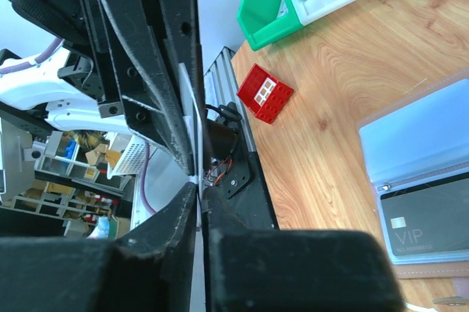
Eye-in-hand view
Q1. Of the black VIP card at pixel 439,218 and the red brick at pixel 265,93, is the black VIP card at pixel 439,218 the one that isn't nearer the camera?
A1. No

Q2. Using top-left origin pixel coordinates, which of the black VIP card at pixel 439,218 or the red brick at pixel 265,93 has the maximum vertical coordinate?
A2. The black VIP card

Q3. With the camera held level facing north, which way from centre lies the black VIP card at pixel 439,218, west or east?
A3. East

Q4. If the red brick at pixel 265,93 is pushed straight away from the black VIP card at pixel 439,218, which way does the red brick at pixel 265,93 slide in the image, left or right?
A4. Left

